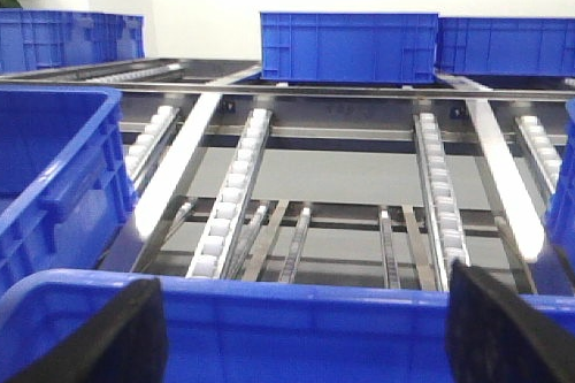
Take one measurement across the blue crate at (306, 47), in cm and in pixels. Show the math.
Real size: about 41.5 cm
Edge pixels: (262, 47), (433, 49)
Size in pixels = sqrt((433 - 262)^2 + (49 - 47)^2) = 171 px
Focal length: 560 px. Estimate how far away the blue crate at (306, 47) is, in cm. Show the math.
Distance = focal length * real size / size in pixels = 560 * 41.5 / 171 = 135.9 cm
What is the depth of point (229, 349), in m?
0.422
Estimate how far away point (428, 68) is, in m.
1.369
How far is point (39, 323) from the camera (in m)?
0.414
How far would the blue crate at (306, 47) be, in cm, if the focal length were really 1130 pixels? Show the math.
Distance = focal length * real size / size in pixels = 1130 * 41.5 / 171 = 274.2 cm
